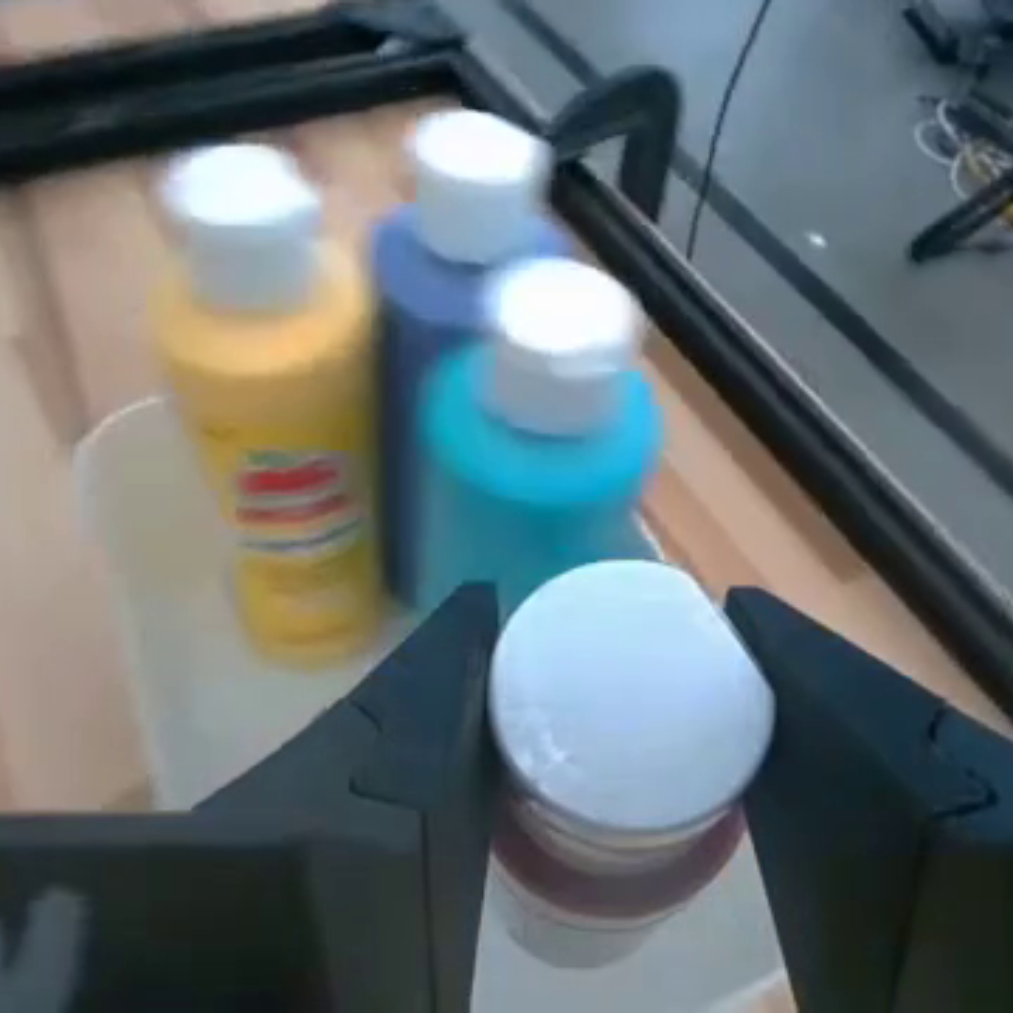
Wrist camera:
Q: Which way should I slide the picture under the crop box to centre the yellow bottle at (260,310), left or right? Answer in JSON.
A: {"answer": "right"}
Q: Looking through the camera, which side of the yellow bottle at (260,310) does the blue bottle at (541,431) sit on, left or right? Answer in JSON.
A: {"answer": "right"}
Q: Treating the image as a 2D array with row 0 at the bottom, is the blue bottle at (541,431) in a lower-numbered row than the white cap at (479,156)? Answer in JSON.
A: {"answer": "yes"}
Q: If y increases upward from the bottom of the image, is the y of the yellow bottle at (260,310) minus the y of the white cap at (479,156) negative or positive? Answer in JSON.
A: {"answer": "negative"}
